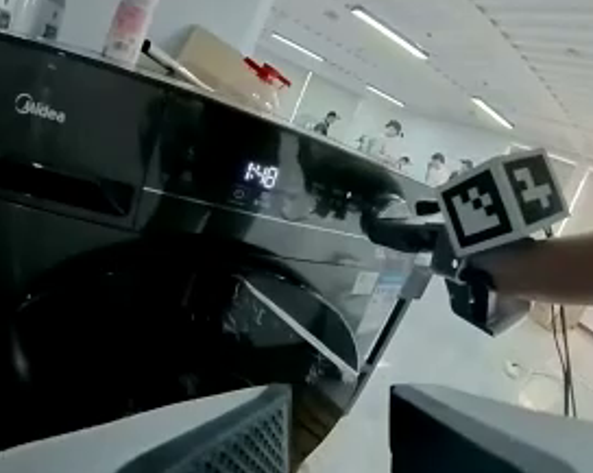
Q1. Point to a door.
A1. (118, 328)

